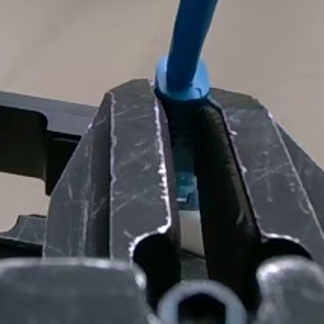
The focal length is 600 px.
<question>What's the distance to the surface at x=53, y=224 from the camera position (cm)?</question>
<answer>Roughly 6.8 centimetres from the viewpoint.</answer>
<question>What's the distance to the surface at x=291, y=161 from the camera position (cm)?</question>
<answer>Roughly 7.9 centimetres from the viewpoint.</answer>
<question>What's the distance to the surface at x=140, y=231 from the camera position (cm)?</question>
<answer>Roughly 6.5 centimetres from the viewpoint.</answer>
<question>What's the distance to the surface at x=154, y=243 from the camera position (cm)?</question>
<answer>Roughly 6.5 centimetres from the viewpoint.</answer>
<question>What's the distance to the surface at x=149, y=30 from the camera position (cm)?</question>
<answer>Roughly 19.7 centimetres from the viewpoint.</answer>
